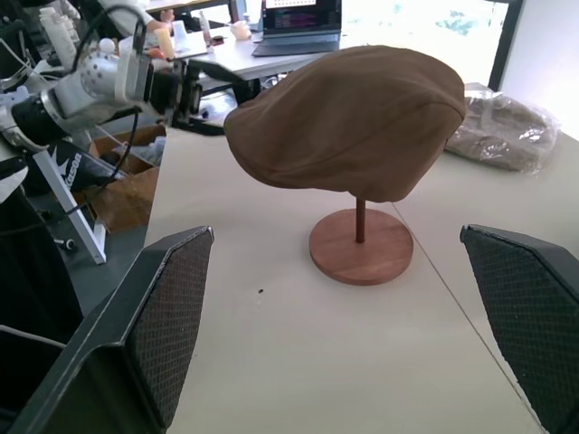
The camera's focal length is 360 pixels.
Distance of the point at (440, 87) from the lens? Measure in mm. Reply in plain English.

The distance between the lens and the point at (440, 87) is 318 mm.

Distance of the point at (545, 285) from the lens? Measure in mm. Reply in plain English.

The depth of the point at (545, 285) is 70 mm.

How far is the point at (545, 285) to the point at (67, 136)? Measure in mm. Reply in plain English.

The point at (67, 136) lies at a distance from the point at (545, 285) of about 528 mm.

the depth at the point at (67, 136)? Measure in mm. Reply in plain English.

Seen from the camera, the point at (67, 136) lies at a depth of 461 mm.

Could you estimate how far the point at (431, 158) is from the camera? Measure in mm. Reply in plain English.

As far as I can tell, the point at (431, 158) is 327 mm from the camera.

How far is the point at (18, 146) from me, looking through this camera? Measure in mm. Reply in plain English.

The distance from the camera to the point at (18, 146) comes out to 446 mm.

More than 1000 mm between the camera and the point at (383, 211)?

No.

